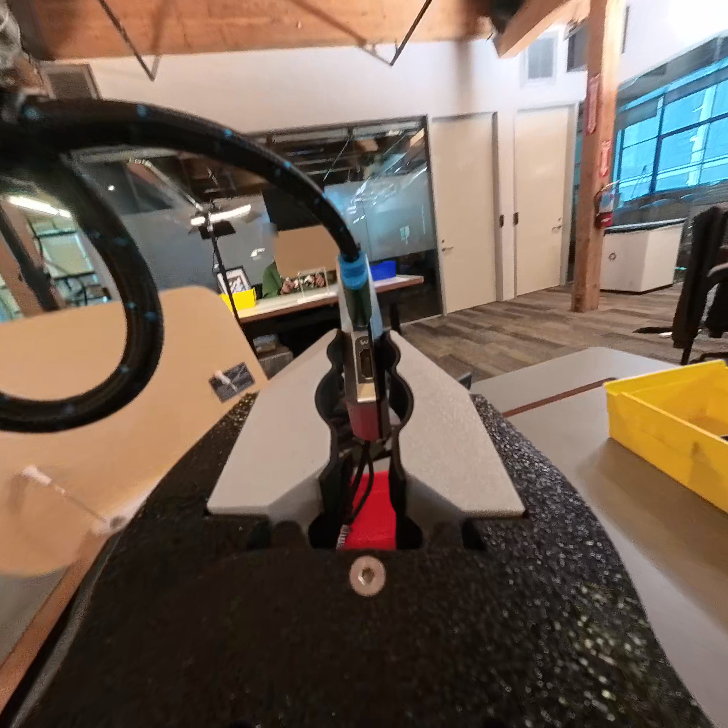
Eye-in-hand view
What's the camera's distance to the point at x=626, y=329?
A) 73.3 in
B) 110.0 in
B)
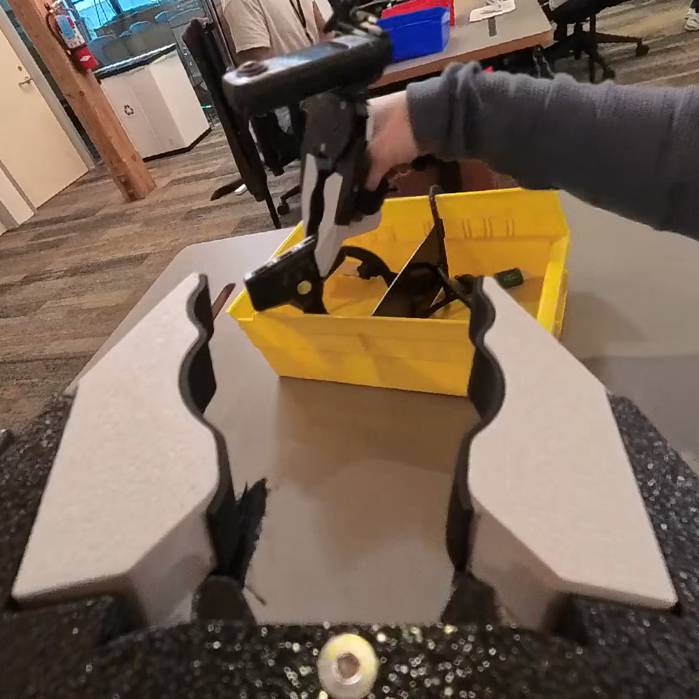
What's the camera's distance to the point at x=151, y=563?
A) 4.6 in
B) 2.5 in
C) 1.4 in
B)
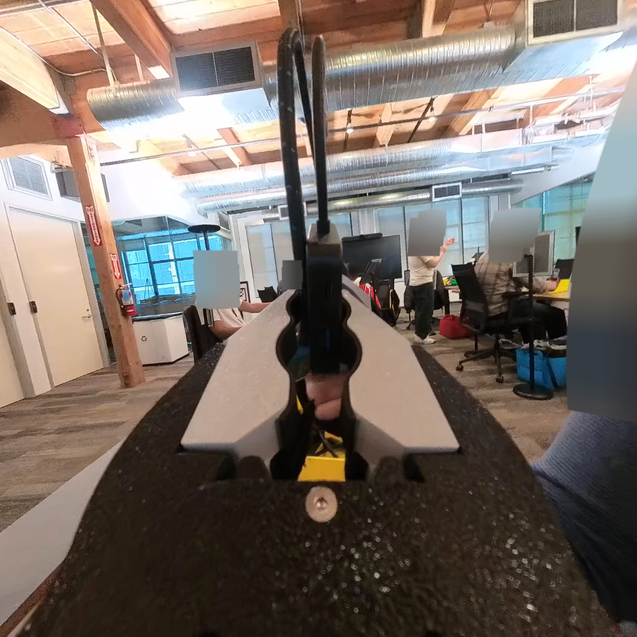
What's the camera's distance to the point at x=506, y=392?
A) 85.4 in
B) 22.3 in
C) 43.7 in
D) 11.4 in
A)
